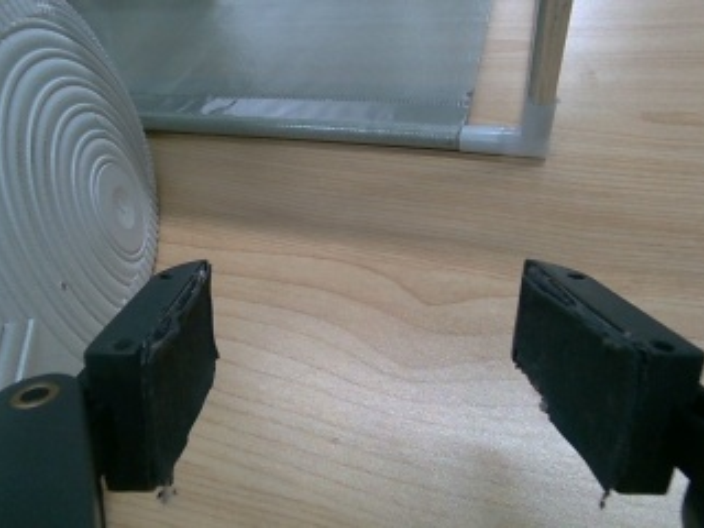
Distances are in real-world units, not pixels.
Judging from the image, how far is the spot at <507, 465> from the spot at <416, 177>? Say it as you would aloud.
twelve centimetres
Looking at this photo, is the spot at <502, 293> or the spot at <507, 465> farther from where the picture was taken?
the spot at <502, 293>
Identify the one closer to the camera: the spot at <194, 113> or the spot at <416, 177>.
the spot at <416, 177>
